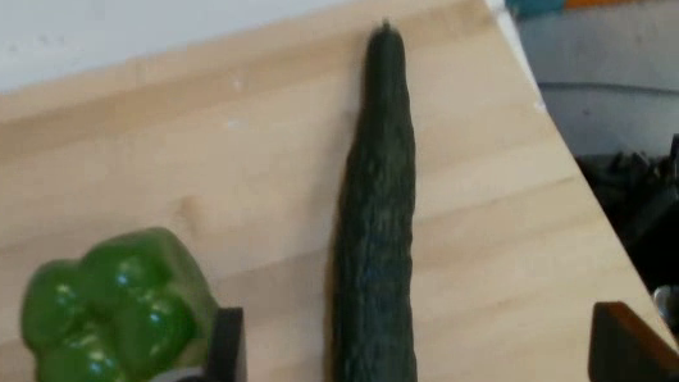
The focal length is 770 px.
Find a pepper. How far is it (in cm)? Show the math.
Location: (122, 315)
Edge pixels: (35, 354), (207, 290)
Size in the image = sqrt((207 - 35)^2 + (354 - 290)^2) = 184 px
True size ≈ 7.2 cm
Depth = focal length * true size / size in the image = 770 * 7.2 / 184 = 30.1 cm
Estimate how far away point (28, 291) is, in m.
0.290
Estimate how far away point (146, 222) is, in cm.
38.4
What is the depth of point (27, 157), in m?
0.404
